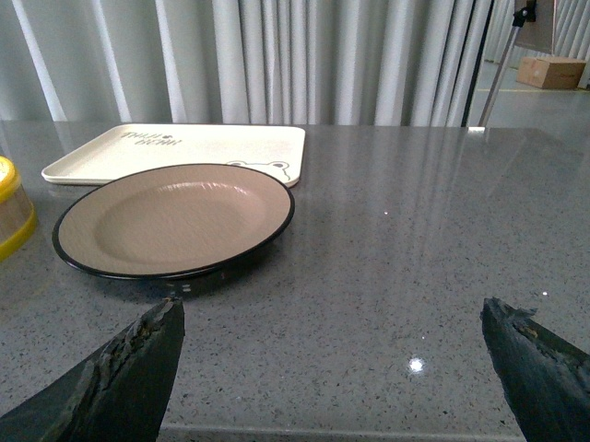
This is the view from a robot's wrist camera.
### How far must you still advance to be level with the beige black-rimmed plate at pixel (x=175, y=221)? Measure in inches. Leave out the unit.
10

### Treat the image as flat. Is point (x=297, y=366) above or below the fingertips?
below

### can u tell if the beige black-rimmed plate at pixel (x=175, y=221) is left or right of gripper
left

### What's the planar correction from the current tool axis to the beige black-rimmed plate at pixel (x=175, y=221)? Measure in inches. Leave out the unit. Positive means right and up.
-5, -5

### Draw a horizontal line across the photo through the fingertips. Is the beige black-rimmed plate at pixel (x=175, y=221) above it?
yes

